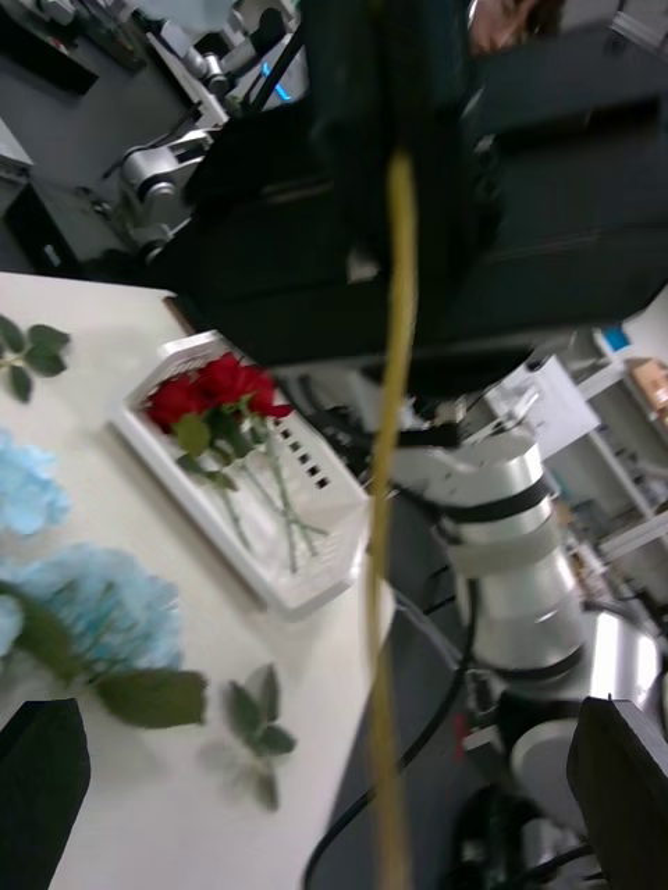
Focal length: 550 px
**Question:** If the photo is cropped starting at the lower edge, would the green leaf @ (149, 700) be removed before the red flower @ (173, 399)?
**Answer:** Yes

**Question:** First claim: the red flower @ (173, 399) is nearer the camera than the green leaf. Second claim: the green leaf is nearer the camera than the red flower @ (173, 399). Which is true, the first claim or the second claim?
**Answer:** The second claim

